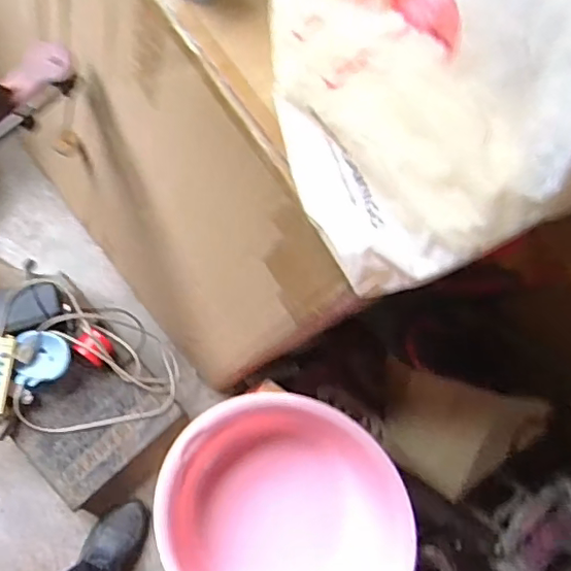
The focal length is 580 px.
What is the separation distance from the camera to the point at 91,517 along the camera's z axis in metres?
1.165

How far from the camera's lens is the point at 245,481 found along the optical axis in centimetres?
93.7

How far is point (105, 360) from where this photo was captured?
43.36 inches

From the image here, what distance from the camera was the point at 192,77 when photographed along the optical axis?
649 mm

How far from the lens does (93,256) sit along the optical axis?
1.289 meters

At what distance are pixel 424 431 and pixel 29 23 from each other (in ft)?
3.293

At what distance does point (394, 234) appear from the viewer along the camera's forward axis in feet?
1.874

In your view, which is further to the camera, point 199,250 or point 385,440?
point 385,440

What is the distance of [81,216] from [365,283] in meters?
0.867

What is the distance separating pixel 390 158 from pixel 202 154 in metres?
0.265

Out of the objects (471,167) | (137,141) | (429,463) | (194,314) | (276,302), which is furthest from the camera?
(429,463)

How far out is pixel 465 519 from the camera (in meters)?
1.206

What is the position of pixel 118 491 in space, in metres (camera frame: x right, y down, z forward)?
(-0.351, 0.428, 1.142)

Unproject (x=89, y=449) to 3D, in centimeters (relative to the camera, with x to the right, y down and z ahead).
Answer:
(-40.1, 33.4, 111.1)

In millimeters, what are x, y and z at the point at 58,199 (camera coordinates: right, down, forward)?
(-527, -198, 1277)

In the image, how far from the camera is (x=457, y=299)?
1.218 metres

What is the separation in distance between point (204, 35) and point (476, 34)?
27.0cm

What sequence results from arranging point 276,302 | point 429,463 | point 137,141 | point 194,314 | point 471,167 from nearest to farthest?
point 471,167 → point 276,302 → point 137,141 → point 194,314 → point 429,463

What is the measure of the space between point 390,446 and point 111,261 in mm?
717

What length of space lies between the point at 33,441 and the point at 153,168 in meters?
0.615

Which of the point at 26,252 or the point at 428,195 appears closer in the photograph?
the point at 428,195

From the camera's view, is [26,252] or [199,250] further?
[26,252]

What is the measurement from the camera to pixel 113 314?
117.8 cm
